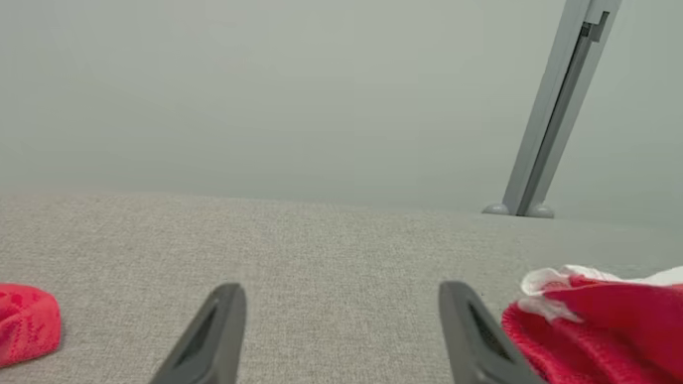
Input: Depth to the spot at (330,372), please. A rough figure will do.
Output: 22 cm from the camera.
Input: distance from camera to the spot at (355,285)? A rough figure will do.
Output: 28 cm, roughly.
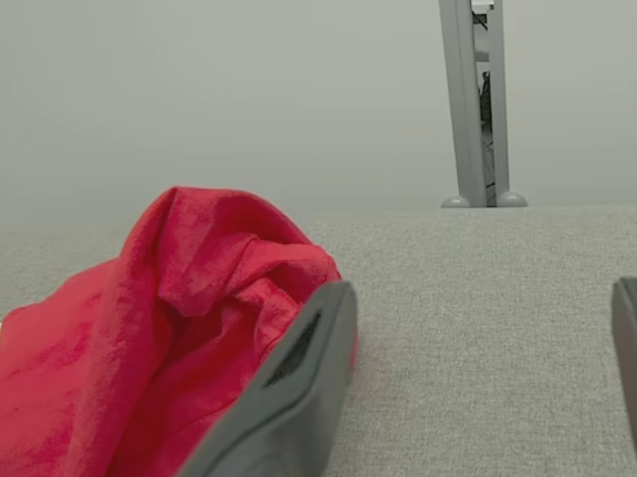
Input: Depth to the spot at (147,476), please. A rough figure will do.
Output: 27 cm from the camera.
Input: distance from camera to the spot at (151,125)? A rough figure will do.
Output: 88 cm, roughly.
